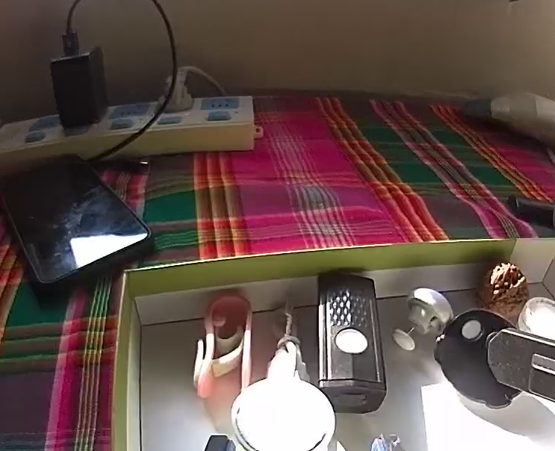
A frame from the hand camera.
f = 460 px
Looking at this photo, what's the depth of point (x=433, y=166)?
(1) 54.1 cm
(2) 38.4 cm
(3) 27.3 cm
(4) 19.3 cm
2
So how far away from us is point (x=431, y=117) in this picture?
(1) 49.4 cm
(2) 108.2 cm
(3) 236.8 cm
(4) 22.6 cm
1
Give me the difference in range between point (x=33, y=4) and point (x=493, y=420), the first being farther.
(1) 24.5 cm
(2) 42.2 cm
1
